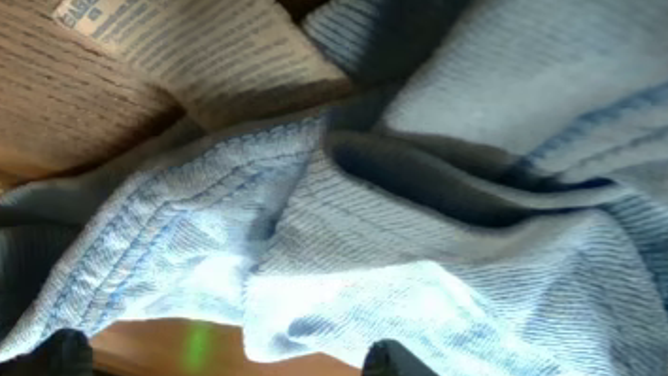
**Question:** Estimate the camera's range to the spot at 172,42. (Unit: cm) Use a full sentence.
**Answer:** The camera sees the spot at 172,42 at a depth of 7.9 centimetres.

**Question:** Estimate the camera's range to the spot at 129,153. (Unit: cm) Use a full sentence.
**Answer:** The camera sees the spot at 129,153 at a depth of 10.3 centimetres.

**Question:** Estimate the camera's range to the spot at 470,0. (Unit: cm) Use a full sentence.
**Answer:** The camera sees the spot at 470,0 at a depth of 6.7 centimetres.

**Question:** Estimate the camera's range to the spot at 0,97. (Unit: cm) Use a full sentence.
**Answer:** The camera sees the spot at 0,97 at a depth of 9.3 centimetres.

